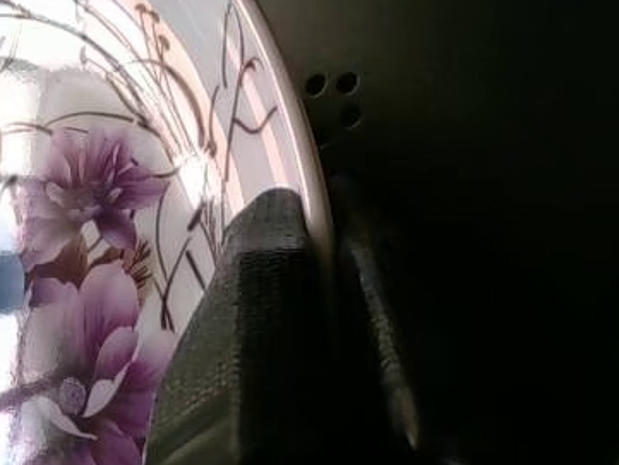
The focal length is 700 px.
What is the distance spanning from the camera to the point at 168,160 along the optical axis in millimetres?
123

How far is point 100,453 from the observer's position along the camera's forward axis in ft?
0.404

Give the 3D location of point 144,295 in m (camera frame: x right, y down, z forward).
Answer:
(-0.029, 0.011, 0.123)

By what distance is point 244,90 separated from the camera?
0.103 metres

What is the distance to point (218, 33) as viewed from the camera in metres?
0.105

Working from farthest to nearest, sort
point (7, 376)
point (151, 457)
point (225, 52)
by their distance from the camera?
point (7, 376)
point (225, 52)
point (151, 457)

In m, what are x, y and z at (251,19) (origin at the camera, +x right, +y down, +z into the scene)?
(-0.008, -0.029, 0.092)

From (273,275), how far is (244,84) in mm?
41

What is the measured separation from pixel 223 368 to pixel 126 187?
7.1 centimetres

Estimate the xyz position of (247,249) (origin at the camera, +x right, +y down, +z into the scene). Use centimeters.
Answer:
(-0.7, 0.2, 7.5)

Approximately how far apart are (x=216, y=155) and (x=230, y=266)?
1.77 inches

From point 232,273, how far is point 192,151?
52 mm

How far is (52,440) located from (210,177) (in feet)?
0.186

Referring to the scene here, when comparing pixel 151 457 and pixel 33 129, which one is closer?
pixel 151 457

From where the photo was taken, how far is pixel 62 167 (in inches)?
5.25

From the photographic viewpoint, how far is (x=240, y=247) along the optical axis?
0.248ft

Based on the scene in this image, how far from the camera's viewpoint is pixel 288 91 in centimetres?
9.2

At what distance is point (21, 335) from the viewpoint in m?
0.133

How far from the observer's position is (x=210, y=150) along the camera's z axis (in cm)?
11.6

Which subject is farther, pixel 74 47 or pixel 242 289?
pixel 74 47

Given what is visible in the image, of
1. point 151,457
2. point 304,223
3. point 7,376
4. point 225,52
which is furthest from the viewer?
point 7,376
